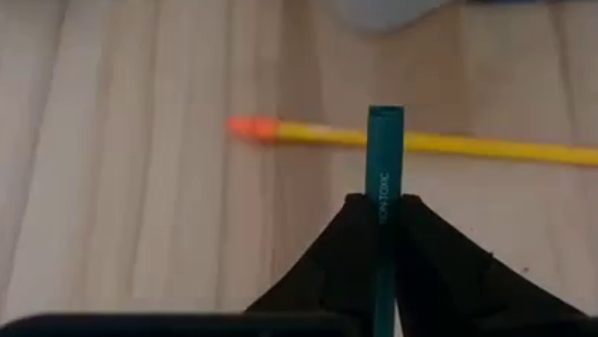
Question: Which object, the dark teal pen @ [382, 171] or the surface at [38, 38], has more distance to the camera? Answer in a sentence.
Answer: Given the dark teal pen @ [382, 171] and the surface at [38, 38], the farther one from the lens is the surface at [38, 38].

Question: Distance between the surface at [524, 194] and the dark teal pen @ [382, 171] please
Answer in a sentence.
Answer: The distance from the surface at [524, 194] to the dark teal pen @ [382, 171] is 139 mm.

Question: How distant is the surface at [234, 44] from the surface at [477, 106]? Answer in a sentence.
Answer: The estimated distance from the surface at [234, 44] to the surface at [477, 106] is 122 mm.

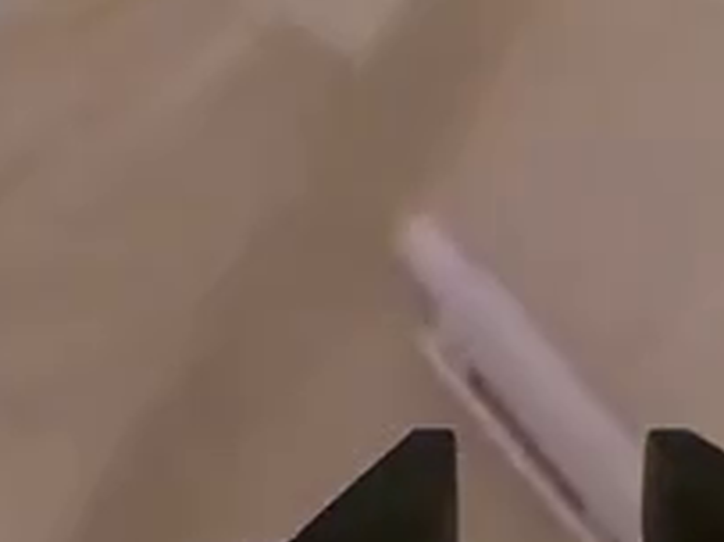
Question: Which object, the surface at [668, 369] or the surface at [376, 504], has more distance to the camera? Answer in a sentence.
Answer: Given the surface at [668, 369] and the surface at [376, 504], the farther one from the lens is the surface at [668, 369].

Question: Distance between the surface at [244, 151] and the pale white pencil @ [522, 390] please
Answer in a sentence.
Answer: The distance from the surface at [244, 151] to the pale white pencil @ [522, 390] is 47 mm.

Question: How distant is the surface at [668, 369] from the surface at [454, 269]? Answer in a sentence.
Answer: The estimated distance from the surface at [668, 369] to the surface at [454, 269] is 30 mm.

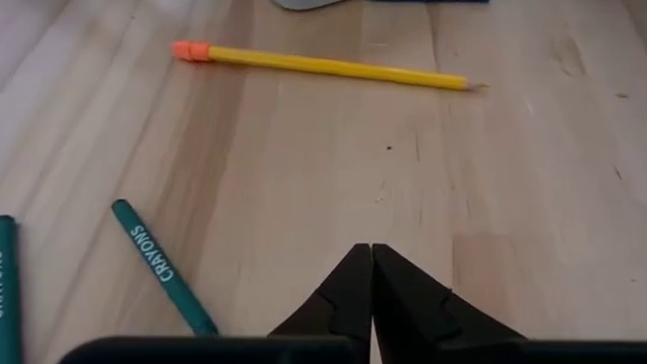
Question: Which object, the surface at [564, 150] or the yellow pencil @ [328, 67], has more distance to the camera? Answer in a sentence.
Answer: Given the surface at [564, 150] and the yellow pencil @ [328, 67], the farther one from the lens is the yellow pencil @ [328, 67].

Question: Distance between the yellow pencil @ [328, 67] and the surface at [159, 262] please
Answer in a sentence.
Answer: The distance from the yellow pencil @ [328, 67] to the surface at [159, 262] is 142 mm.

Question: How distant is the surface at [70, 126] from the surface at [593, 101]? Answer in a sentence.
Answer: The estimated distance from the surface at [70, 126] to the surface at [593, 101] is 295 mm.

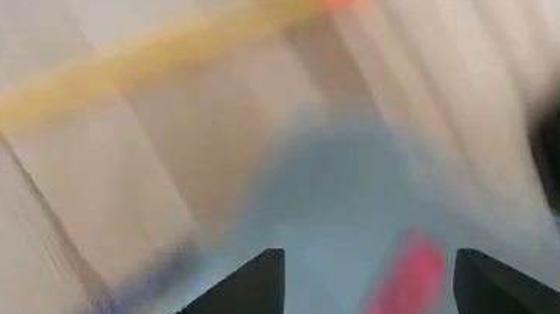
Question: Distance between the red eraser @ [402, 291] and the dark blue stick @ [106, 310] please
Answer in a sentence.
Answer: The distance from the red eraser @ [402, 291] to the dark blue stick @ [106, 310] is 128 mm.

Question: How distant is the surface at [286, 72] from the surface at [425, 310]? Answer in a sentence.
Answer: The estimated distance from the surface at [286, 72] to the surface at [425, 310] is 125 mm.

